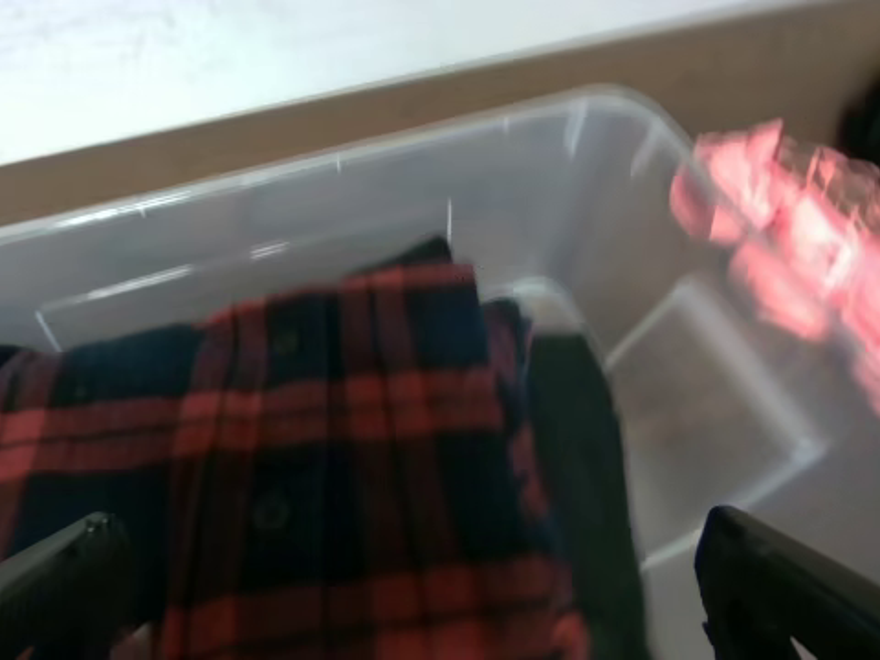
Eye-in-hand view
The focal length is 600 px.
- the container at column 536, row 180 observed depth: 30 cm.
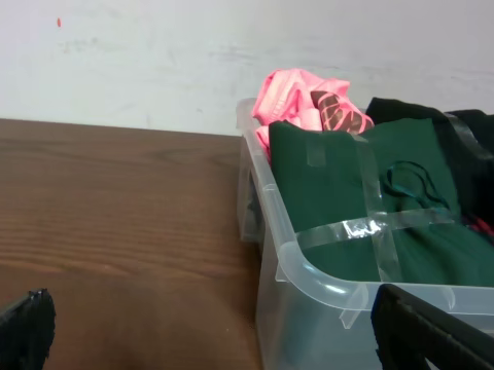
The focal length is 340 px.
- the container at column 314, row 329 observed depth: 18 cm.
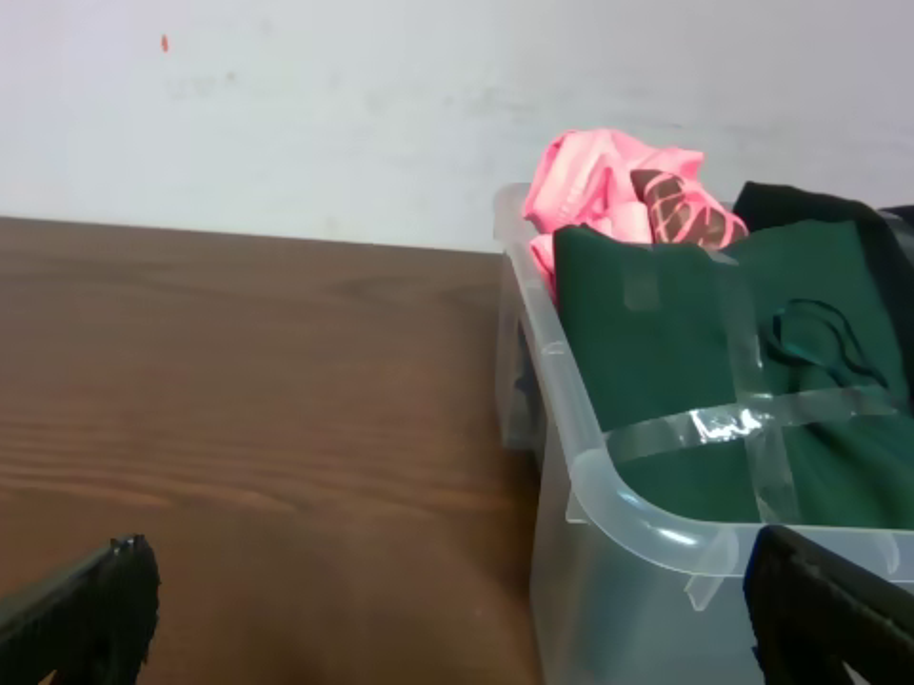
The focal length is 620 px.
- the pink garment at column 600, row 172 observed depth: 32 cm.
